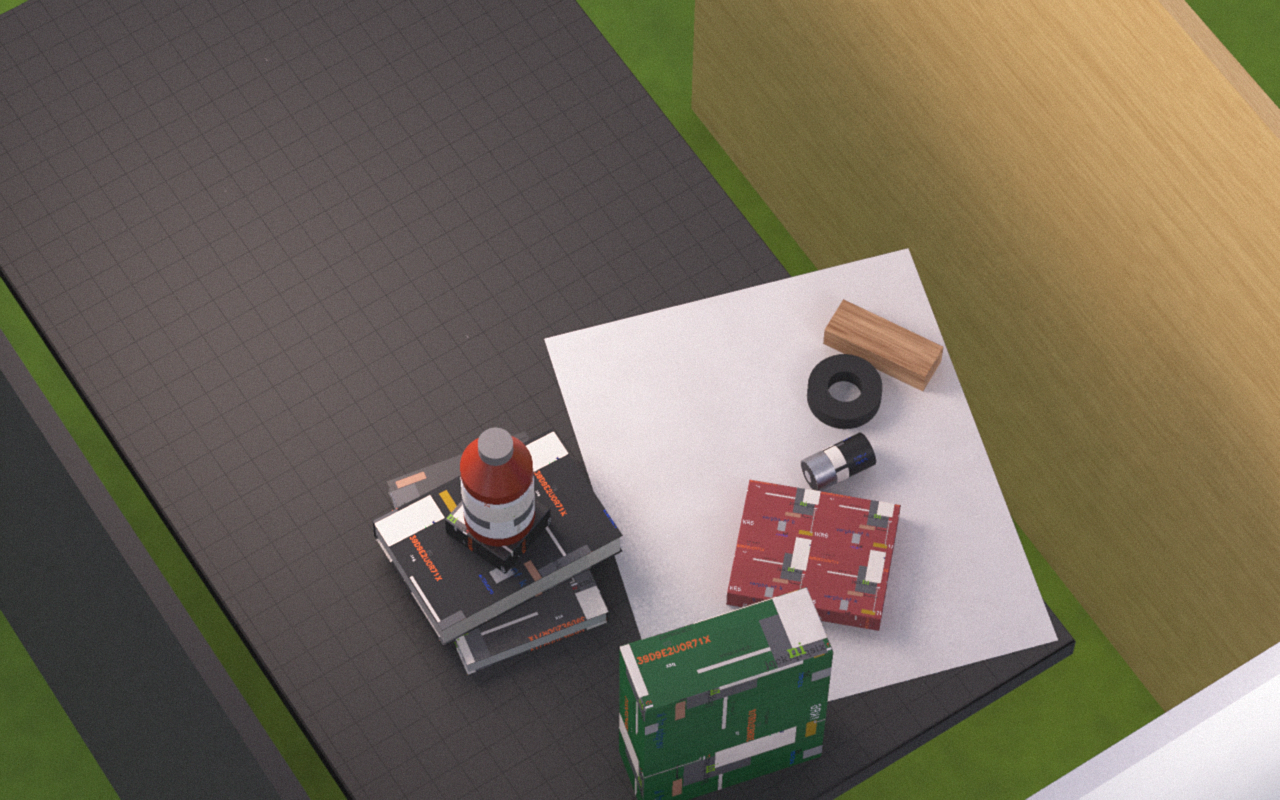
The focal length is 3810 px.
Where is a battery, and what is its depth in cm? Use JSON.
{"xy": [838, 462], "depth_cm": 343.5}
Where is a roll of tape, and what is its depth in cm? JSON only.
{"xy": [844, 373], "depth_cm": 349.9}
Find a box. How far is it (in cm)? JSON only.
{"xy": [815, 551], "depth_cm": 340.0}
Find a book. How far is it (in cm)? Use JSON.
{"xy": [474, 583], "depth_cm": 335.0}
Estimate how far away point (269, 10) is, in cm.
371.1
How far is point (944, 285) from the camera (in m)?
4.241
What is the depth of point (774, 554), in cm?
339.8
